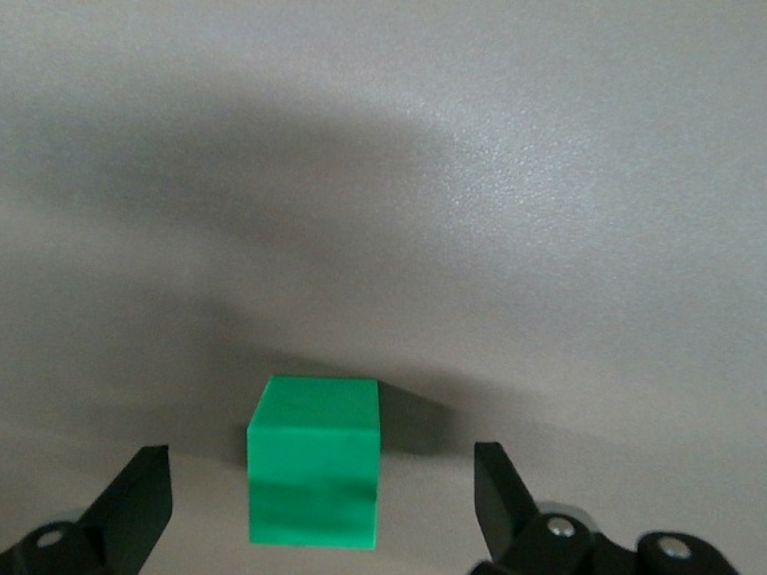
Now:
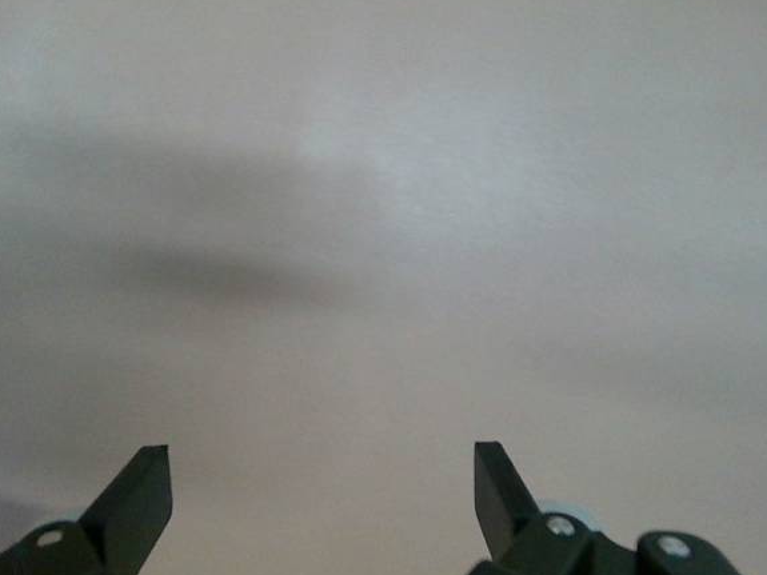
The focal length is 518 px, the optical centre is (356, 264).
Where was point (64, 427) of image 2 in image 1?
out of view
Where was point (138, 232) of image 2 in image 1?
out of view
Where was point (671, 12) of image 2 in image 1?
out of view
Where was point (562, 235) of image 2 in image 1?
[711, 192]
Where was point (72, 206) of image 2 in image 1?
out of view
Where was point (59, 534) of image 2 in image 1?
on the gripper
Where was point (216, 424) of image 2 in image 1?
out of view
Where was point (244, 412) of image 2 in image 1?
out of view
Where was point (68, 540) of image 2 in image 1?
on the gripper
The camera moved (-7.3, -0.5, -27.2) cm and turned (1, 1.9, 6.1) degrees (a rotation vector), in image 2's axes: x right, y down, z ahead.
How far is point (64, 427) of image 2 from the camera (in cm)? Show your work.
In image 1: out of view, so can't triangulate
Depth ~ 44.2 cm
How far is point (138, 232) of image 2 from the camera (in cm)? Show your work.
In image 1: out of view, so can't triangulate
Depth ~ 41.4 cm
